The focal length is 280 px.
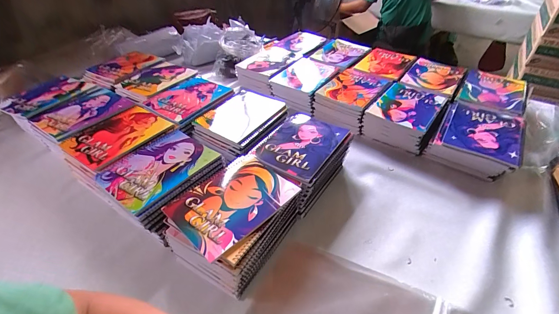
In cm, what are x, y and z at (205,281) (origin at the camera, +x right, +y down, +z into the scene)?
(-12.4, 21.0, 47.4)

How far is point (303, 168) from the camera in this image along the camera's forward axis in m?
0.56

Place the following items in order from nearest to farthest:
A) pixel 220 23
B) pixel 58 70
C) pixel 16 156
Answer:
pixel 16 156
pixel 58 70
pixel 220 23

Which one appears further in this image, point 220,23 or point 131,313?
point 220,23

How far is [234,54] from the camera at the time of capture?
3.250ft

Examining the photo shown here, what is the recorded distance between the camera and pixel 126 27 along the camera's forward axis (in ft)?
3.98

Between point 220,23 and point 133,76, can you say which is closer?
point 133,76

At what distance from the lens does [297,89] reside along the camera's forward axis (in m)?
0.83

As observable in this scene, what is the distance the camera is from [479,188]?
63.2cm

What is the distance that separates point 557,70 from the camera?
126.0 cm

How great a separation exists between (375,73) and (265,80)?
1.149 ft

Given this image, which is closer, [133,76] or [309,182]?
[309,182]

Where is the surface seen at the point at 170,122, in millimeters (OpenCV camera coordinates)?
(-263, -83, 678)

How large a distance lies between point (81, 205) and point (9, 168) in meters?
0.26

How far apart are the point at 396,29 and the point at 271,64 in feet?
4.03

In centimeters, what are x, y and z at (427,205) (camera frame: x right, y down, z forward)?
(31.6, 10.4, 59.8)

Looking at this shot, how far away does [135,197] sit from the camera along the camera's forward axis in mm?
497

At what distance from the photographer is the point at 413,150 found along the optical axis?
0.70 meters

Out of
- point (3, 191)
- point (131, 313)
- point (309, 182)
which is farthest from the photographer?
point (3, 191)

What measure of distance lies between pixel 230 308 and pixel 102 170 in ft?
1.17

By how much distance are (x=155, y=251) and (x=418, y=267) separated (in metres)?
0.48

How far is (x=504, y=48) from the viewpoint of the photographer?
199.3 centimetres

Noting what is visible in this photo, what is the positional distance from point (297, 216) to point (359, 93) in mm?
427
